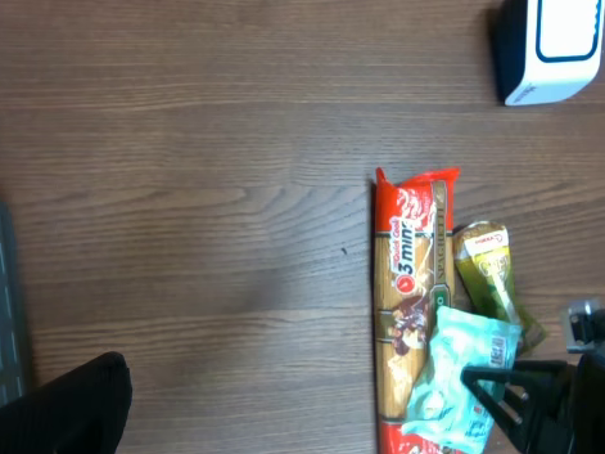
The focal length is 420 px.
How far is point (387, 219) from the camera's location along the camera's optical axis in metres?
0.406

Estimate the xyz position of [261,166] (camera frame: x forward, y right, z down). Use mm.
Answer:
(434, -41, -62)

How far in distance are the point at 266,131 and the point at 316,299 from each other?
7.06 inches

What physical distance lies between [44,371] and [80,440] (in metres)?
0.386

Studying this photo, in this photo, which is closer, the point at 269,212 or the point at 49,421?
the point at 49,421

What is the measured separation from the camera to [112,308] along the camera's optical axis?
412 mm

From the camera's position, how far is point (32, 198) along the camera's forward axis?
0.415 meters

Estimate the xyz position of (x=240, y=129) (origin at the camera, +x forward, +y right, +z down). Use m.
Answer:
(0.436, -0.062, -0.100)

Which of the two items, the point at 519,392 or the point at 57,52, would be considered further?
the point at 57,52

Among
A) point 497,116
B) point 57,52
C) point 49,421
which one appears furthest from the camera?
point 497,116

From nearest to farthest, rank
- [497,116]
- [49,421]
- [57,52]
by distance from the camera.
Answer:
[49,421]
[57,52]
[497,116]

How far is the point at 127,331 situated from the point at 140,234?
0.092m

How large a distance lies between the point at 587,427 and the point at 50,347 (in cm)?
44.1

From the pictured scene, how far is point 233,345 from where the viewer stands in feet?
1.371

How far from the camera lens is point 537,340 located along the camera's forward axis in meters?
0.392

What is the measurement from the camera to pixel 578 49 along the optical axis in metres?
0.401

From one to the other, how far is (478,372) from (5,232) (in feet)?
1.432

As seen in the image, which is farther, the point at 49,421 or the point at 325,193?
the point at 325,193

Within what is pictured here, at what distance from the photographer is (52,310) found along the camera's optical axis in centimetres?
40.8

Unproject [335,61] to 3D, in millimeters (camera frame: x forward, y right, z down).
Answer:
(450, 37, -179)

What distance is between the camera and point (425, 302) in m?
0.396

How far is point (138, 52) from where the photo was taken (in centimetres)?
43.4

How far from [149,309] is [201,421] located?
118 millimetres
